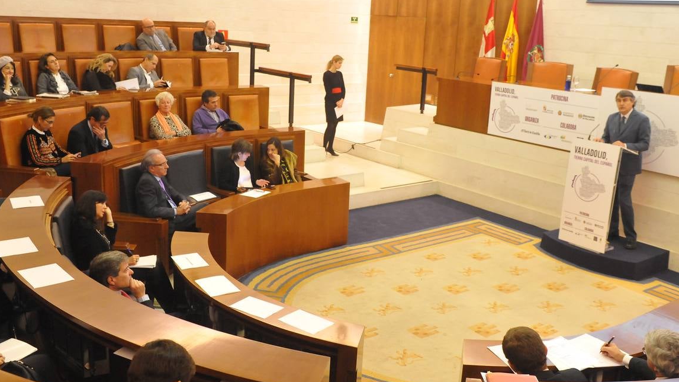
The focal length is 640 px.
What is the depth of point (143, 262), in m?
3.59
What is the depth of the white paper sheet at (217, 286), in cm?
313.5
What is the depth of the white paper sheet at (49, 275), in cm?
275.6
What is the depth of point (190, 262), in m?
3.44
